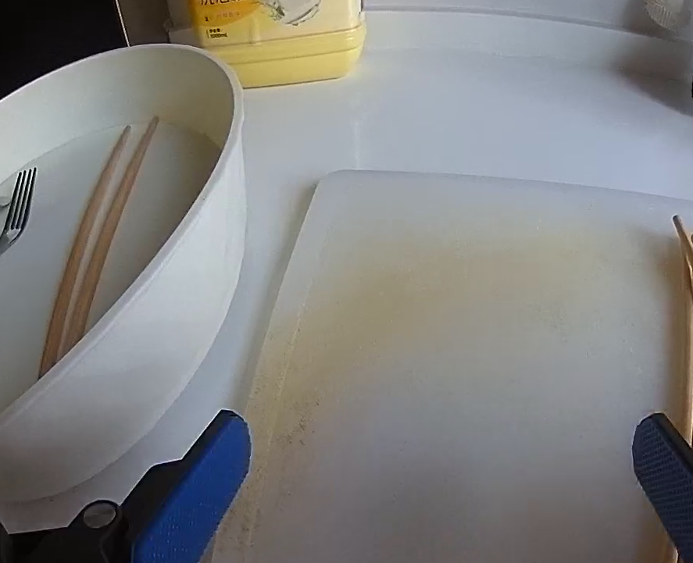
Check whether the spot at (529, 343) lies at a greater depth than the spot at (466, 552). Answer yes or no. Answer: Yes.
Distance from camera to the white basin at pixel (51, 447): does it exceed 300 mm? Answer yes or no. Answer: No.
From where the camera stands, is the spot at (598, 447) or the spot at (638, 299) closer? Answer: The spot at (598, 447).
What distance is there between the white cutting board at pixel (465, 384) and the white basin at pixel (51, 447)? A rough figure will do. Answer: 153 mm.
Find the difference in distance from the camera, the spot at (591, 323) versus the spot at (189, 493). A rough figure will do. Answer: 99 mm.
